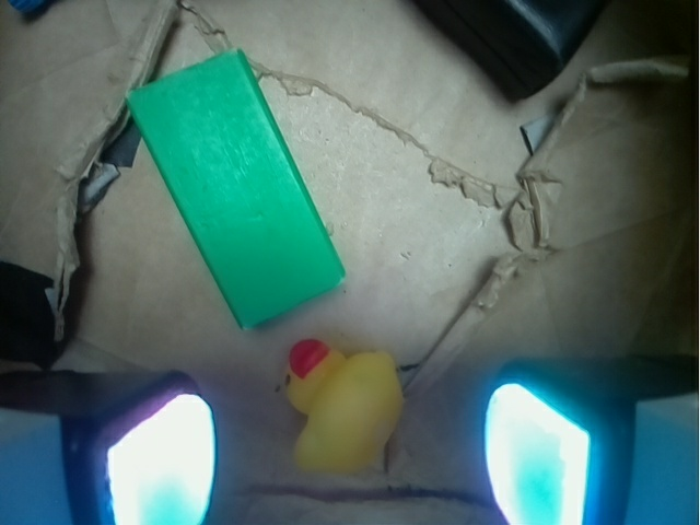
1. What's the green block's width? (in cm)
3 centimeters.
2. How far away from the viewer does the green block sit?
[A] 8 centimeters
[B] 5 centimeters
A
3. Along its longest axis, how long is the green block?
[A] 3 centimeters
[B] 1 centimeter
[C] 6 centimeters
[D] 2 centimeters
C
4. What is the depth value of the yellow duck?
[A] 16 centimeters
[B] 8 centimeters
B
